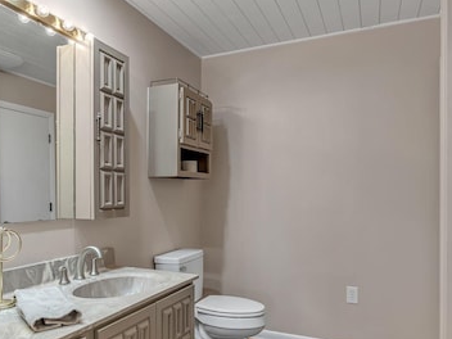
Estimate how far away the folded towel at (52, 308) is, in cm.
124.4
